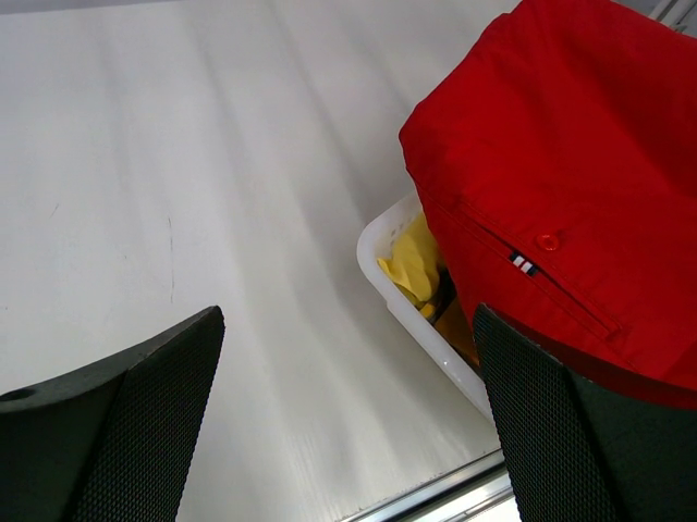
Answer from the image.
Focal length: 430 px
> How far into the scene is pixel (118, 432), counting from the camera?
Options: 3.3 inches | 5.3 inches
3.3 inches
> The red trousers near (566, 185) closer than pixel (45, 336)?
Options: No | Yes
Yes
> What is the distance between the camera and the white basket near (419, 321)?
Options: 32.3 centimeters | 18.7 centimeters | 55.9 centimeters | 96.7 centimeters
32.3 centimeters
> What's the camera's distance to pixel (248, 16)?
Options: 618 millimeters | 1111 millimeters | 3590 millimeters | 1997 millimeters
618 millimeters
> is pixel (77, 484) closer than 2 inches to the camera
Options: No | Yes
No
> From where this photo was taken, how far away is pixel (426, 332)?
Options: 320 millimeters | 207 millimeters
320 millimeters
